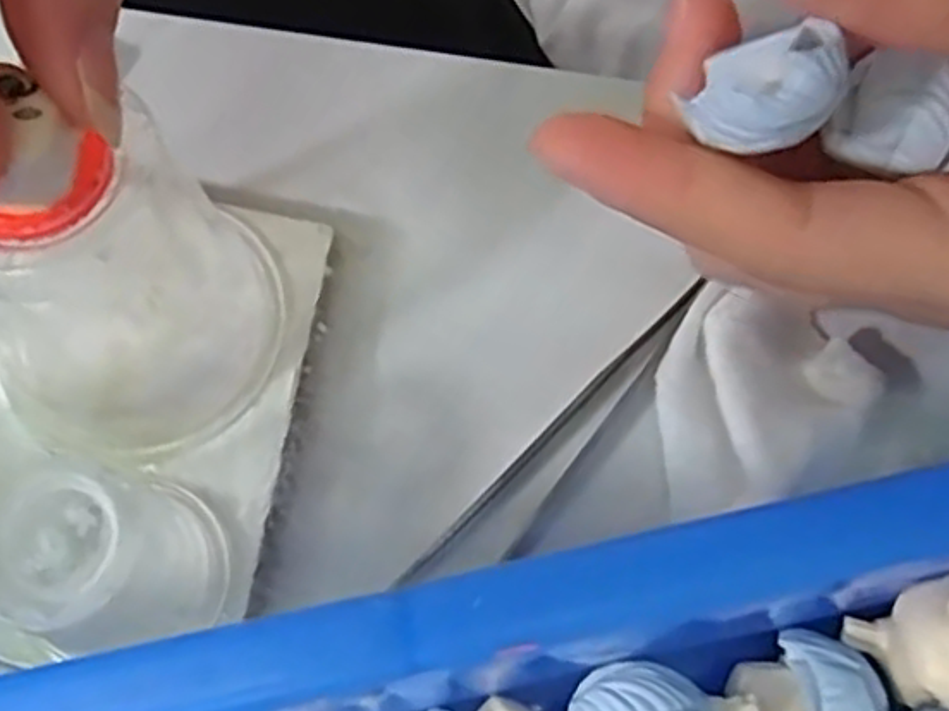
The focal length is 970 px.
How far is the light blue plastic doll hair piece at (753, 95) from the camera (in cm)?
14.2
